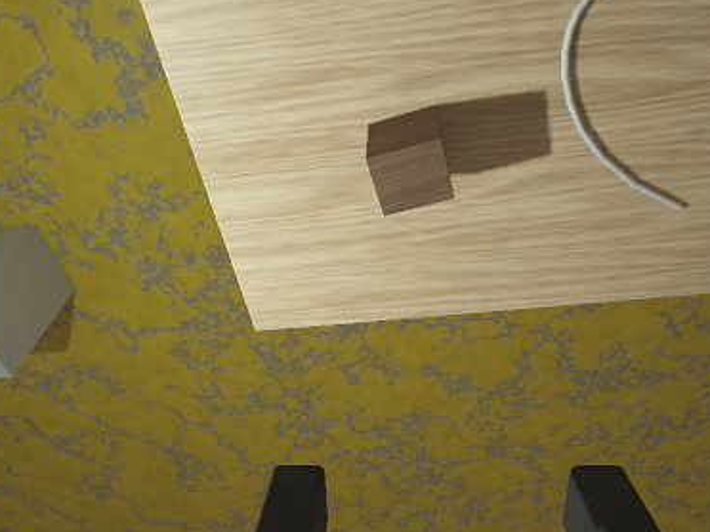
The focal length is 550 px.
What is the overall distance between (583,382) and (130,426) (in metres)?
1.50

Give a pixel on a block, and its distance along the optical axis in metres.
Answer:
(409, 161), 0.368 metres

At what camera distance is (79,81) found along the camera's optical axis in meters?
1.22

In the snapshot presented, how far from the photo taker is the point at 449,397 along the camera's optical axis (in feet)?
5.65

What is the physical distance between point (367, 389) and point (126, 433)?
874 millimetres

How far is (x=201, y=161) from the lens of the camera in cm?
44.3

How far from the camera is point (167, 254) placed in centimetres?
146.2

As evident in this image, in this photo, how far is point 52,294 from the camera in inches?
56.77

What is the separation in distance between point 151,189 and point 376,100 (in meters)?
1.07

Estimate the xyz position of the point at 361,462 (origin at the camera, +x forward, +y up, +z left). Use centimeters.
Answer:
(193.4, -71.4, -2.4)

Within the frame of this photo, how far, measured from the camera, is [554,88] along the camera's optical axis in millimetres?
399

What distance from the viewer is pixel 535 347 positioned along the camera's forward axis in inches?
62.44

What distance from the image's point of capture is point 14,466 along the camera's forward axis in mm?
2036

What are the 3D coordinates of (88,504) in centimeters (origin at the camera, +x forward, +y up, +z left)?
(216.7, -96.5, 107.3)

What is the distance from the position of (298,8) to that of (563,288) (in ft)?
1.03
